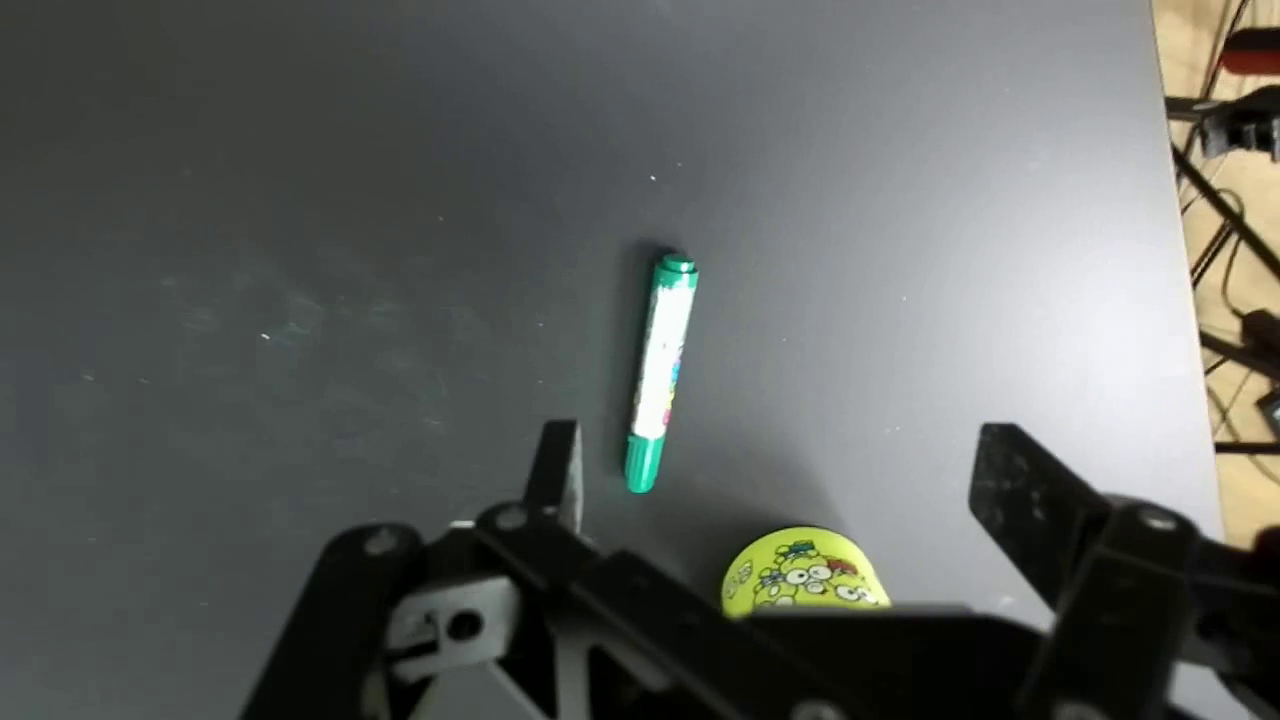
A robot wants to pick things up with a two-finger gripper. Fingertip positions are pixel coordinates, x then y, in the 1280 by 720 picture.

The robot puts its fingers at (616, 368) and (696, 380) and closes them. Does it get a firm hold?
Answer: Yes

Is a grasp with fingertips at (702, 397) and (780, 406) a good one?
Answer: No

